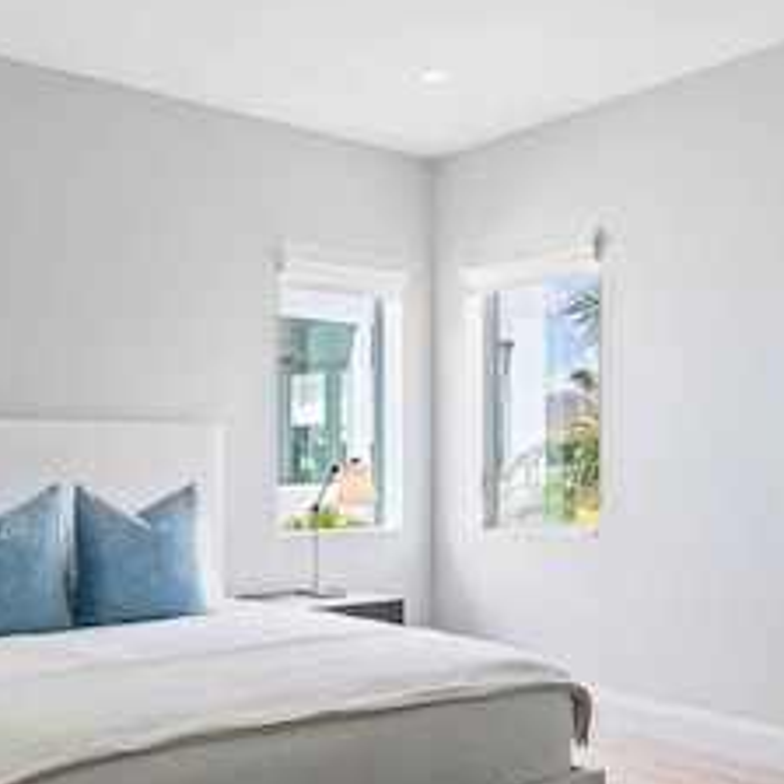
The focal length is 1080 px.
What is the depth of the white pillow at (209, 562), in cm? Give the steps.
Edges: (206, 499), (214, 609)
Physical span ≈ 42.5 cm
Span in pixels = √((214 − 206)² + (609 − 499)²) = 110 px
Depth = focal length × physical span ÷ span in pixels = 1080 × 42.5 ÷ 110 = 417.3 cm
